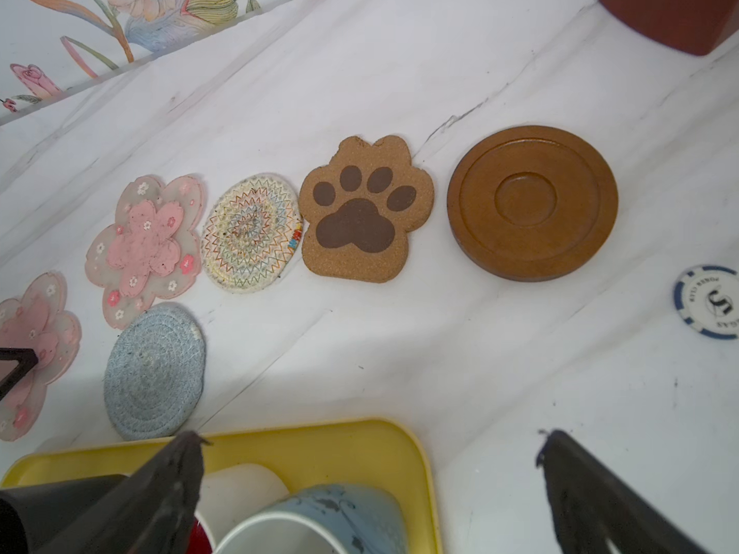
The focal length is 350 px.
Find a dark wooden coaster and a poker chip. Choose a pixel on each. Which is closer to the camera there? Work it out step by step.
Dark wooden coaster: at (531, 203), depth: about 24.3 cm
Poker chip: at (719, 302), depth: about 19.9 cm
Depths: 19.9 < 24.3
Closer: poker chip
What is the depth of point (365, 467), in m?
0.227
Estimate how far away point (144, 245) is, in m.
0.355
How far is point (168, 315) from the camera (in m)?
0.313
